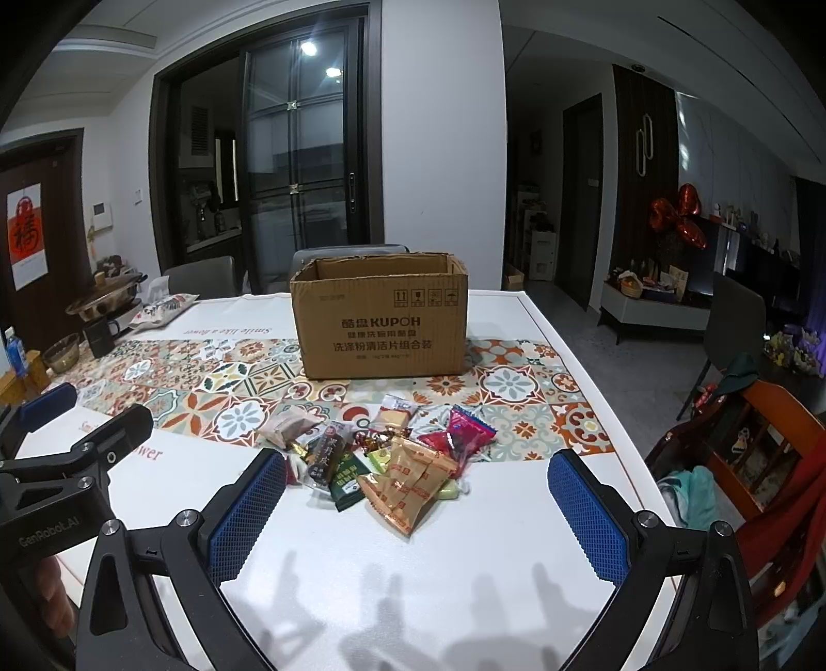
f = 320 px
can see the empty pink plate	no
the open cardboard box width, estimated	23.0cm
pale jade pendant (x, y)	pale jade pendant not found
